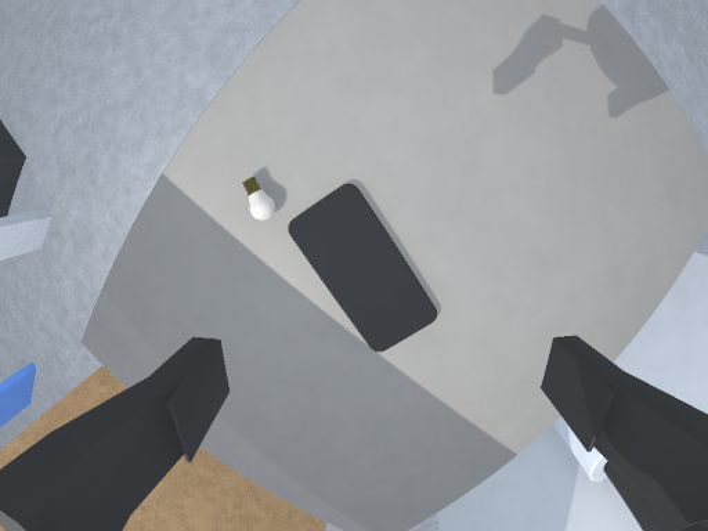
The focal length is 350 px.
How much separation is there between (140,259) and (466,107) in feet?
1.224

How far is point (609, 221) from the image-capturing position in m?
0.309

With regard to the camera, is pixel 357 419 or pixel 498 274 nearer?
pixel 498 274

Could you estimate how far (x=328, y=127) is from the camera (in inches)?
11.87

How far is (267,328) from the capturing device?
349 mm

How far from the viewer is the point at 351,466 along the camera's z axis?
0.392 m

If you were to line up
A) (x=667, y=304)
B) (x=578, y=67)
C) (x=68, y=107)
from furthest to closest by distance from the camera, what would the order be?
1. (x=68, y=107)
2. (x=667, y=304)
3. (x=578, y=67)

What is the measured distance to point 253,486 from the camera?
0.585 metres

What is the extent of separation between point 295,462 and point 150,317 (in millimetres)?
254

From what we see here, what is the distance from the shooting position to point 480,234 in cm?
31.9

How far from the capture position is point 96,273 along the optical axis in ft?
3.704

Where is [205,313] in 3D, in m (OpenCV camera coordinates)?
(-0.159, 0.051, 0.348)

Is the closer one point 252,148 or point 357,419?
point 252,148

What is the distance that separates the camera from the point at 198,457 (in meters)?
0.553

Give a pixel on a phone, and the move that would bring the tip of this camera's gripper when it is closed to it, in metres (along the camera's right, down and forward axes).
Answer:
[362, 268], offset (-0.003, -0.029, 0.220)

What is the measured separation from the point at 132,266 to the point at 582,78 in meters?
0.535

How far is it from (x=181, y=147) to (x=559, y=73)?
0.393m

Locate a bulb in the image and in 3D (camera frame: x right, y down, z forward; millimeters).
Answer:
(259, 199), at (-84, -58, 298)

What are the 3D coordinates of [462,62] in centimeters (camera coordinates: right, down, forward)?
(10.3, -19.2, 28.1)
